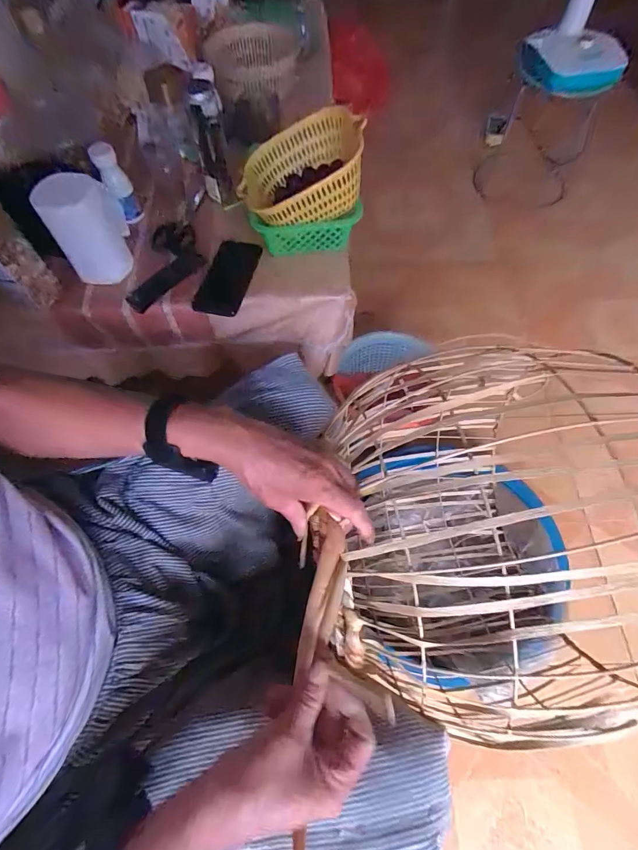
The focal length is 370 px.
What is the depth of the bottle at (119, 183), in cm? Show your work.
Edges: (94, 142), (138, 222)
Real size ≈ 15.8 cm
Apparent size = sqrt((138 - 94)^2 + (222 - 142)^2) = 91 px
Distance = focal length * real size / apparent size = 370 * 15.8 / 91 = 64.2 cm
